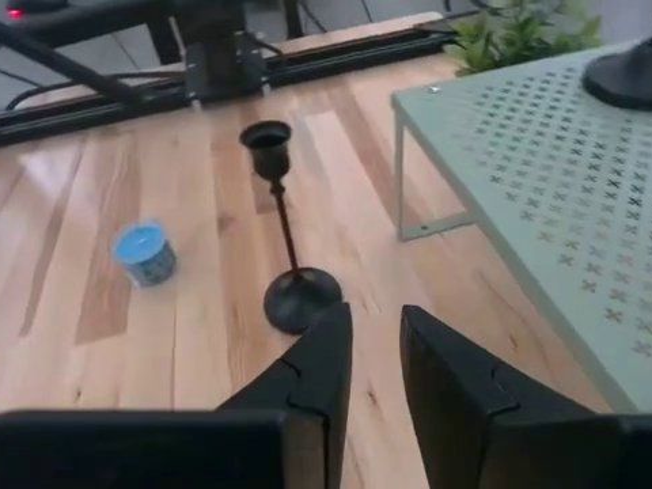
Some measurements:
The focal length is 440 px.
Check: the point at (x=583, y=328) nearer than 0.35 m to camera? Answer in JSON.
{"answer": true}
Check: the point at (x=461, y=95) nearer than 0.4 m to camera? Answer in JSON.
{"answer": true}
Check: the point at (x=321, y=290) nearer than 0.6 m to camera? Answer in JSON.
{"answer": true}
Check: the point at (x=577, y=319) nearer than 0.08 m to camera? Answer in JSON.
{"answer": false}
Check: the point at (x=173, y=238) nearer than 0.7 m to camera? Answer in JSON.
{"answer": true}
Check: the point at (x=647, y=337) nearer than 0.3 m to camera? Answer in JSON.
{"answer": true}
